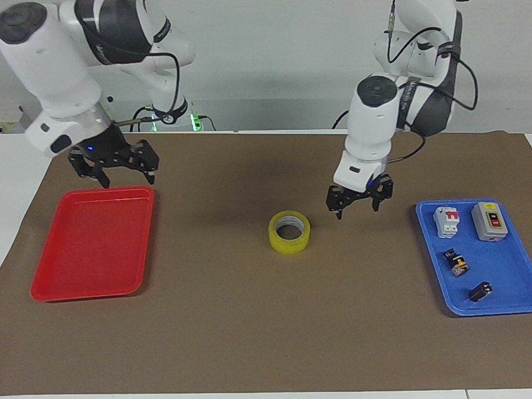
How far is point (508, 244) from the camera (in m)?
0.994
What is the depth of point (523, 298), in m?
0.915
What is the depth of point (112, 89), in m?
1.808
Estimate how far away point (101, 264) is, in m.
0.943
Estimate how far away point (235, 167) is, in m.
1.151
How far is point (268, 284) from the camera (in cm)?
92.1
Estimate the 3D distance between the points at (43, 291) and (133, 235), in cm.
24.1
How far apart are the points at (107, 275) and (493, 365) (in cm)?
95.1
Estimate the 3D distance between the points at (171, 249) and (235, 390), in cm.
39.4
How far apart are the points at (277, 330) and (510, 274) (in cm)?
62.8
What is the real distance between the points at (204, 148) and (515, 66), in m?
1.613
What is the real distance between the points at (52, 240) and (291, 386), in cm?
72.0
